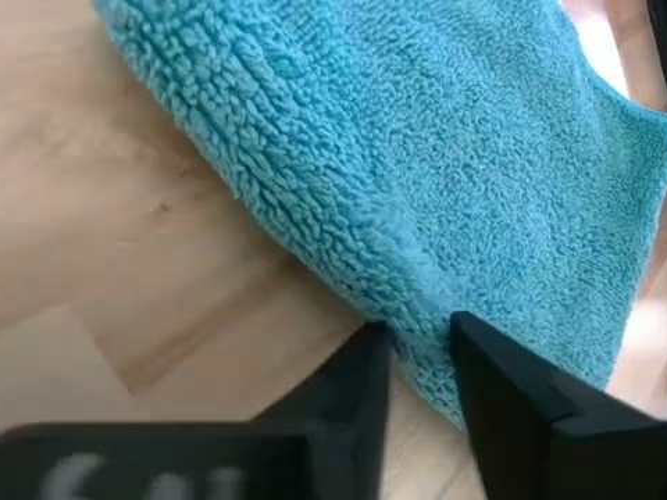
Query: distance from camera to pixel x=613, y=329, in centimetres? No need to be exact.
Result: 16 centimetres
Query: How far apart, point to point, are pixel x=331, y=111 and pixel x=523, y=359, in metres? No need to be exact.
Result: 0.06 metres
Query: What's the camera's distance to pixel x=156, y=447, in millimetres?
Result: 36 millimetres
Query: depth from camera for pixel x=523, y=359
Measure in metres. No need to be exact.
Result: 0.08 metres
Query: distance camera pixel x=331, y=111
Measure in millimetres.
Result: 99 millimetres
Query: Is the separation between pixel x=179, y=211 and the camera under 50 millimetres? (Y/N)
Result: N
